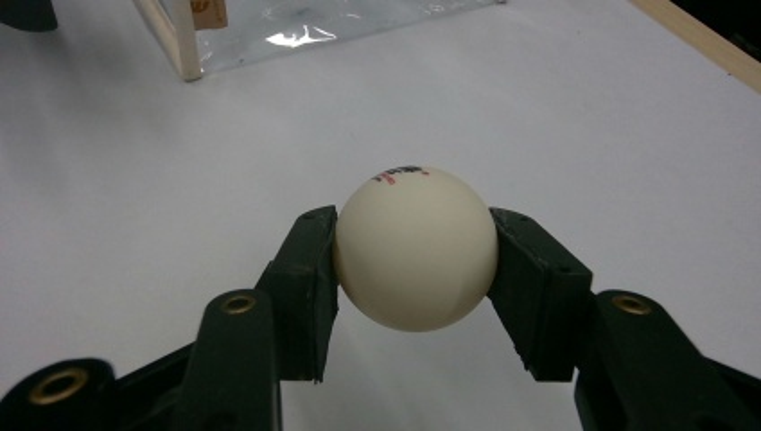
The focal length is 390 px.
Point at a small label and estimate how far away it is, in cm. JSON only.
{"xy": [207, 22], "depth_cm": 20.0}
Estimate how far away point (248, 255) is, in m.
0.169
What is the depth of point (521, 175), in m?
0.215
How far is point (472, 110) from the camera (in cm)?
23.7
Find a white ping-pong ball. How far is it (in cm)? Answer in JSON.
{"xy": [415, 250], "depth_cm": 6.8}
